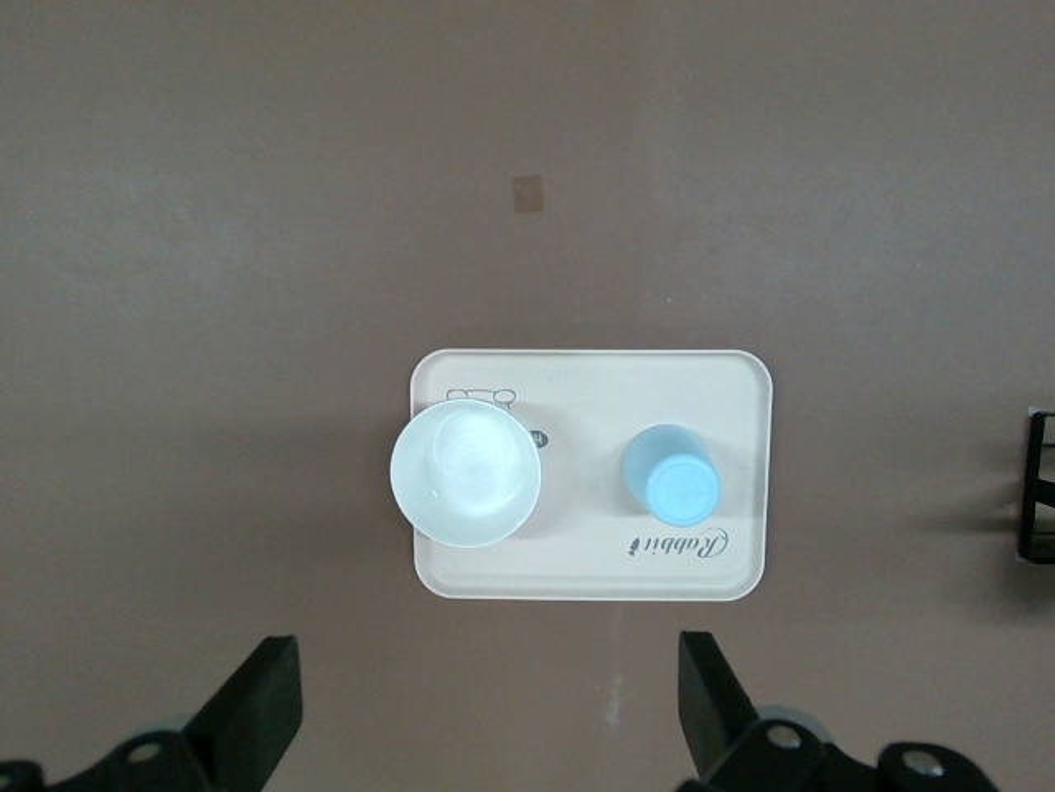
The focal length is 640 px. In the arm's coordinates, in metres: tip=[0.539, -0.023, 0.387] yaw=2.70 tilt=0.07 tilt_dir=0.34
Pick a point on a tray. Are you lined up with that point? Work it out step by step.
Tray: at (587, 543)
Where the gripper would land: (542, 413)
Error right in the image ≈ 0.038 m
Error up in the image ≈ -0.117 m
Image right, in the arm's axes = (cos(yaw), sin(yaw)) = (cos(2.70), sin(2.70)) = (-0.904, 0.427)
Image up, in the arm's axes = (-sin(yaw), cos(yaw)) = (-0.427, -0.904)
Move = error right × image right + error up × image up = 0.038 × (-0.904, 0.427) + (-0.117) × (-0.427, -0.904) = (0.016, 0.122) m
Target = tip + move = (0.539, -0.023) + (0.016, 0.122) = (0.555, 0.099) m
Length of the move = √(0.016² + 0.122²) = 0.123 m
Lined up (within 0.02 m)? 0.123 ≥ 0.02, so no
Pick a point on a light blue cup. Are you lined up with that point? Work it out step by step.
Light blue cup: at (668, 471)
Where the gripper would land: (542, 413)
Error right in the image ≈ 0.095 m
Error up in the image ≈ -0.032 m
Image right, in the arm's axes = (cos(yaw), sin(yaw)) = (cos(2.70), sin(2.70)) = (-0.904, 0.427)
Image up, in the arm's axes = (-sin(yaw), cos(yaw)) = (-0.427, -0.904)
Move = error right × image right + error up × image up = 0.095 × (-0.904, 0.427) + (-0.032) × (-0.427, -0.904) = (-0.072, 0.069) m
Target = tip + move = (0.539, -0.023) + (-0.072, 0.069) = (0.467, 0.046) m
Length of the move = √((-0.072)² + 0.069²) = 0.100 m
Lined up (within 0.02 m)? 0.100 ≥ 0.02, so no
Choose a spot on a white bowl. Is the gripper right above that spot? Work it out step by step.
White bowl: at (467, 469)
Where the gripper would land: (542, 413)
Error right in the image ≈ -0.065 m
Error up in the image ≈ -0.045 m
Image right, in the arm's axes = (cos(yaw), sin(yaw)) = (cos(2.70), sin(2.70)) = (-0.904, 0.427)
Image up, in the arm's axes = (-sin(yaw), cos(yaw)) = (-0.427, -0.904)
Move = error right × image right + error up × image up = -0.065 × (-0.904, 0.427) + (-0.045) × (-0.427, -0.904) = (0.078, 0.013) m
Target = tip + move = (0.539, -0.023) + (0.078, 0.013) = (0.617, -0.010) m
Length of the move = √(0.078² + 0.013²) = 0.079 m
Lined up (within 0.02 m)? 0.079 ≥ 0.02, so no
